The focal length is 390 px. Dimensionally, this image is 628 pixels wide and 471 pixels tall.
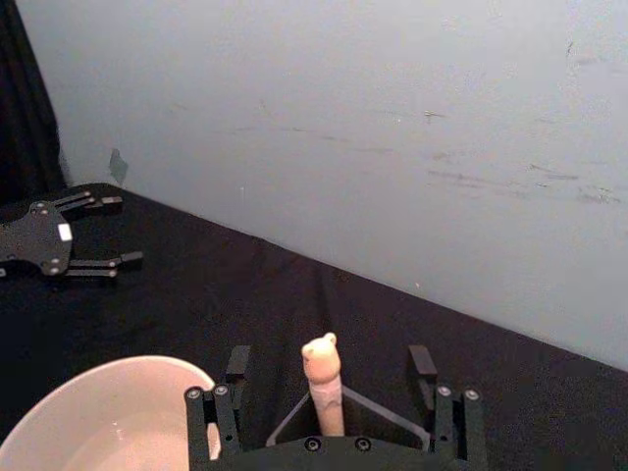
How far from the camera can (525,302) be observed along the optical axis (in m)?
0.419

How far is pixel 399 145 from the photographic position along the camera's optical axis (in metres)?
0.429

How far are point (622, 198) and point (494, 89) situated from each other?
14.8 cm

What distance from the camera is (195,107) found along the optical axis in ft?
1.909

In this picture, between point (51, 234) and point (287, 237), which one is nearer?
point (51, 234)

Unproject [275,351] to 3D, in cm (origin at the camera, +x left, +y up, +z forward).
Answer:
(3.7, -11.9, 39.5)

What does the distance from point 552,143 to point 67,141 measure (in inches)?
35.78

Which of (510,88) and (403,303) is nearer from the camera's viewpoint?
(510,88)

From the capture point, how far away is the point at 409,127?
415 mm

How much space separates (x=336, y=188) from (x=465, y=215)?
16.2 centimetres

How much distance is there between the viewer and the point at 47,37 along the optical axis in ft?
2.376

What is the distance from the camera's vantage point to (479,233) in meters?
0.418

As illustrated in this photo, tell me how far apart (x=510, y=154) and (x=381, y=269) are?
210 millimetres

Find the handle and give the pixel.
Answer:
[324, 381]

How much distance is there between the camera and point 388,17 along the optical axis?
1.262 ft

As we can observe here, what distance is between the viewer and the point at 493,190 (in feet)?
1.289

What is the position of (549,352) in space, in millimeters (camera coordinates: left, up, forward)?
(-247, -122, 398)

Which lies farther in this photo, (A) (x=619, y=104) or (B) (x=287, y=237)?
(B) (x=287, y=237)
